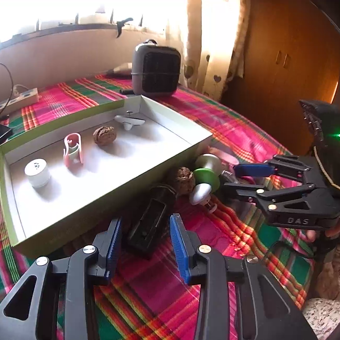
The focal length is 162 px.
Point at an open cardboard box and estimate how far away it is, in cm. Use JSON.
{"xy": [83, 217], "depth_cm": 10.9}
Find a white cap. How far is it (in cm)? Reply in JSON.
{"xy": [37, 173], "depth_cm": 13.7}
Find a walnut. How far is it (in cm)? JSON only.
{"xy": [105, 138], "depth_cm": 18.9}
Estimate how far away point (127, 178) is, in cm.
17.2
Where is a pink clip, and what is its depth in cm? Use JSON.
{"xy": [73, 153], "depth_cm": 16.9}
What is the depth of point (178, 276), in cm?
11.0
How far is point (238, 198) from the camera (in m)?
0.151
